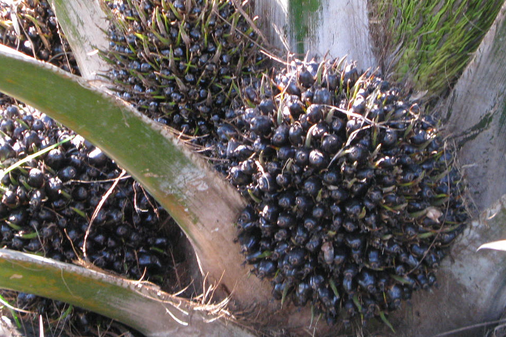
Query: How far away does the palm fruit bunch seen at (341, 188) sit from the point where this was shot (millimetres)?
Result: Around 858 millimetres.
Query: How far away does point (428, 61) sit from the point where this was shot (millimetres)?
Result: Around 1023 millimetres.
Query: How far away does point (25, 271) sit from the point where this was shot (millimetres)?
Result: Around 839 millimetres.
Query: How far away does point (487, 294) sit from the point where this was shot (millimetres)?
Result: Around 949 millimetres.
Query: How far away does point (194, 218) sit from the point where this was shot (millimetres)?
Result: Around 903 millimetres.
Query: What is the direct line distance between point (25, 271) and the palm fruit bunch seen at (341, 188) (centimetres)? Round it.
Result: Around 33 centimetres.
